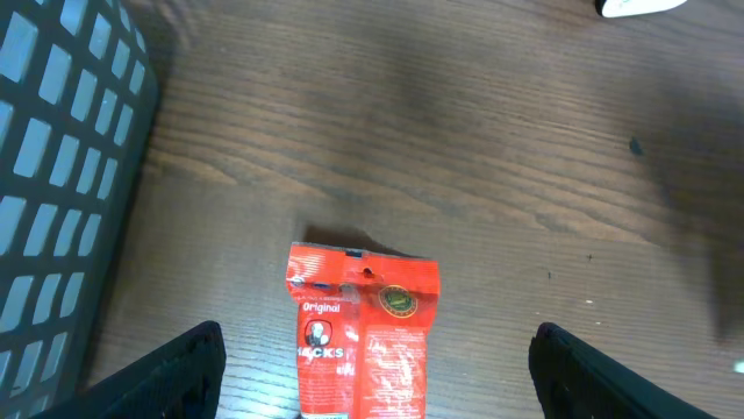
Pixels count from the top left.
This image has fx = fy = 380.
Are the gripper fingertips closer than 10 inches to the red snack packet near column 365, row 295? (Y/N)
Y
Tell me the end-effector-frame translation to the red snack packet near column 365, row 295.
left: 0.2 inches, down: 3.6 inches, forward: 5.3 inches
